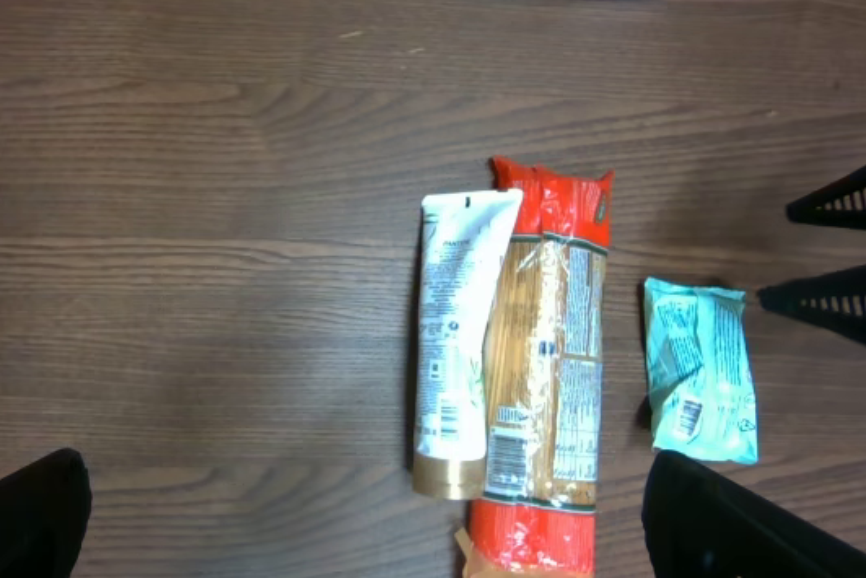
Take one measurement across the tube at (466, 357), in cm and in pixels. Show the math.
Real size ≈ 20.8 cm
Edges: (461, 499), (472, 193)
Apparent size = √((472 − 461)² + (499 − 193)²) = 306 px
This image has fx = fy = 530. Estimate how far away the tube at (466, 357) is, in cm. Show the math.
Distance = focal length × real size ÷ apparent size = 530 × 20.8 ÷ 306 = 36.0 cm
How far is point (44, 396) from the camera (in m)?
0.365
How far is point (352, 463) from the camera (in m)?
0.378
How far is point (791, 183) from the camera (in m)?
0.436
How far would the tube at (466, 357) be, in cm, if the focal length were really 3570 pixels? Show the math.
Distance = focal length × real size ÷ apparent size = 3570 × 20.8 ÷ 306 = 242.7 cm
